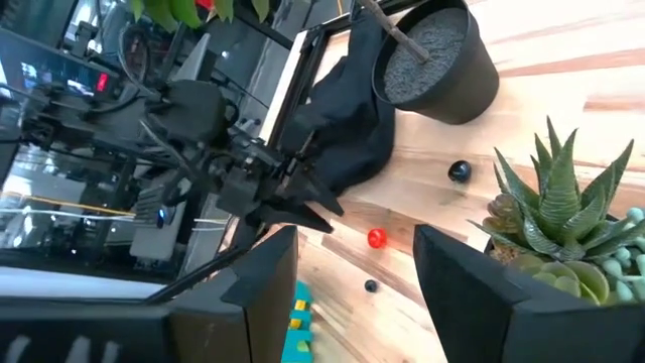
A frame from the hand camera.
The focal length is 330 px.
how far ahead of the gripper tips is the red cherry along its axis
26.3cm

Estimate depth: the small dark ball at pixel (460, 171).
34.5cm

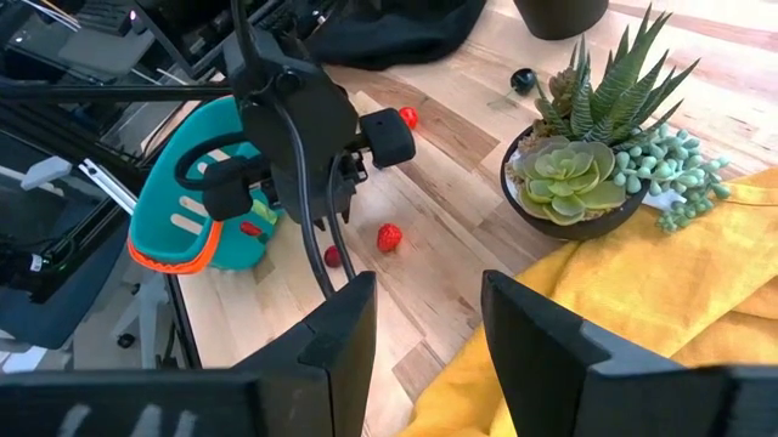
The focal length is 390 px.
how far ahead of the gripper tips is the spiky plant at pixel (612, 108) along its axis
15.3cm

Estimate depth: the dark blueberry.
39.0cm

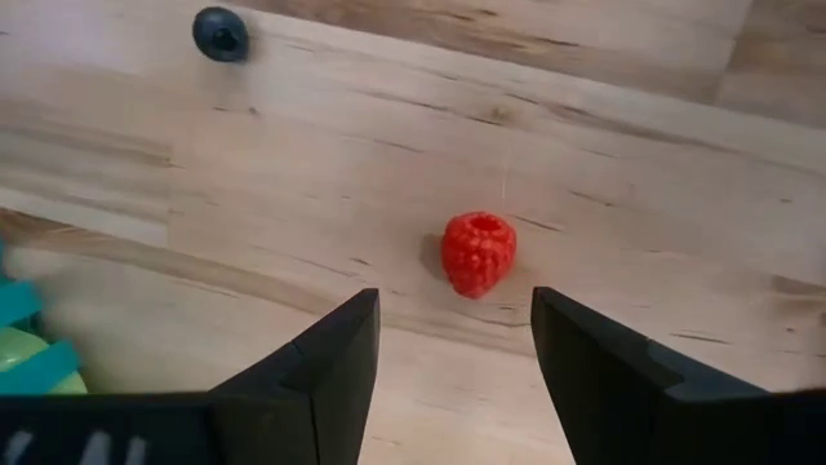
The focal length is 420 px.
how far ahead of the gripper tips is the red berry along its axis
1.8cm

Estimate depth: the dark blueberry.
12.3cm

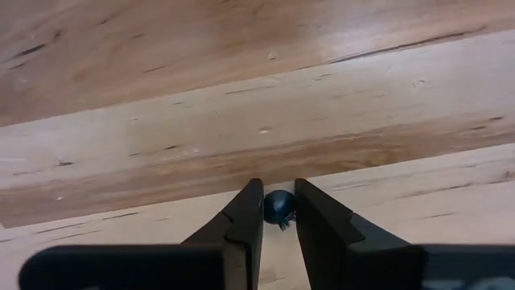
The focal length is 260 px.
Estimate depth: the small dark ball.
10.6cm

